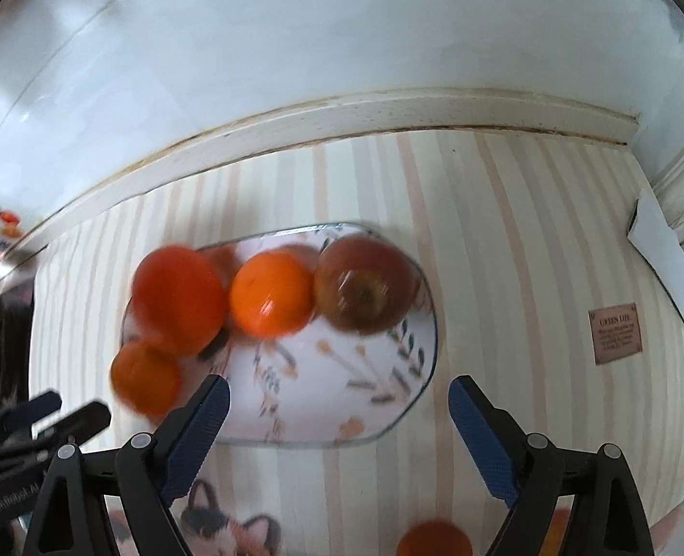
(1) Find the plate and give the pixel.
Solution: (340, 393)
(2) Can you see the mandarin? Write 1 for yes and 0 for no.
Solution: 1
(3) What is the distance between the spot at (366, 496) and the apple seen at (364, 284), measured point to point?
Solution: 162 millimetres
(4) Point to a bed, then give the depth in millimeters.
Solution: no bed in this image
